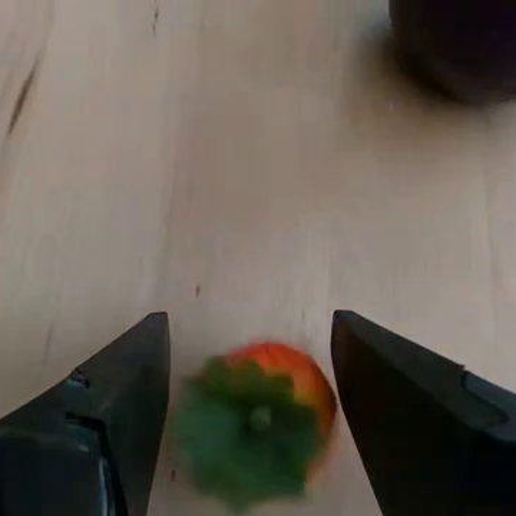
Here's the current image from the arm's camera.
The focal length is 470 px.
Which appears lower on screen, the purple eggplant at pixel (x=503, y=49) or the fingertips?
the fingertips
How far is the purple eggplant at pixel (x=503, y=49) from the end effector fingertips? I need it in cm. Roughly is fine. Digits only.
10
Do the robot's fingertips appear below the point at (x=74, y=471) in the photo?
no
